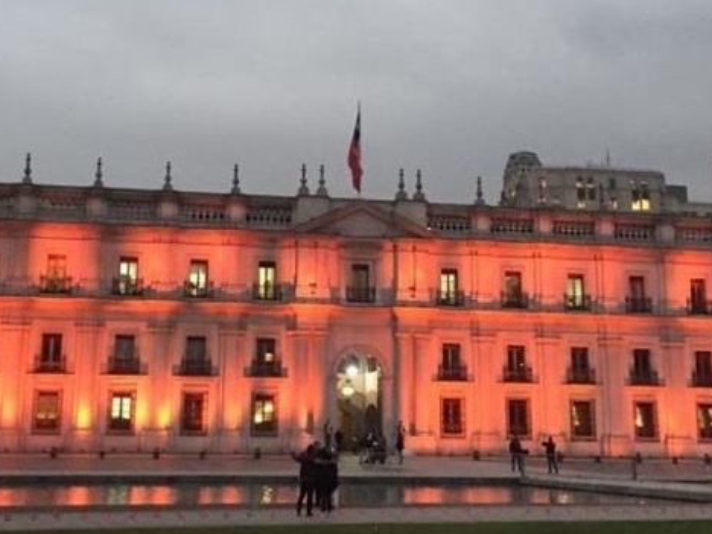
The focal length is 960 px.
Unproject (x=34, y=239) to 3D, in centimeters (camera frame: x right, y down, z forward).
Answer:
(-1480, -126, 4450)

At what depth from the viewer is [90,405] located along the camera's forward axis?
43.4 meters

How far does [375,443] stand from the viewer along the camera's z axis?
132 ft

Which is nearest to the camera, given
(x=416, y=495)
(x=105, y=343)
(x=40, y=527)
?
(x=40, y=527)

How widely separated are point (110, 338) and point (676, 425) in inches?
1070

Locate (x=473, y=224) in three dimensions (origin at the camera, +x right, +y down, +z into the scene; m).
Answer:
(5.80, -2.10, 47.19)

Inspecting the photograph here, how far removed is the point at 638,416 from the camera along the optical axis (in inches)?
1832

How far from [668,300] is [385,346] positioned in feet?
47.5

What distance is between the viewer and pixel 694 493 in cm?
2360

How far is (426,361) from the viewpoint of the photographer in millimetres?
45344

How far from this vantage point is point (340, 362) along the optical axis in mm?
45674

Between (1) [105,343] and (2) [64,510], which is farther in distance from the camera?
(1) [105,343]

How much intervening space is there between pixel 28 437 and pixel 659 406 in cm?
2946

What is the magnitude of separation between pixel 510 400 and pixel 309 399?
9609 mm

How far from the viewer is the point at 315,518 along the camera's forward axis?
1829cm

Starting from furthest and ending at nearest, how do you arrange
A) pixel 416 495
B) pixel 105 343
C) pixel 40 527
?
pixel 105 343, pixel 416 495, pixel 40 527

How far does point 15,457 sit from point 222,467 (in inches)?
418

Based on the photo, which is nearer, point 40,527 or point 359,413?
point 40,527

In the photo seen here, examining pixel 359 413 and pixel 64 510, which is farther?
pixel 359 413

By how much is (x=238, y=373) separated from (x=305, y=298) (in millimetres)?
4621

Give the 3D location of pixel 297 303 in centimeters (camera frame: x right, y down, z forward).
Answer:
(-273, 170, 4486)

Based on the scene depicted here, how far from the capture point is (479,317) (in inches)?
1818

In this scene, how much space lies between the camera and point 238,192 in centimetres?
4617
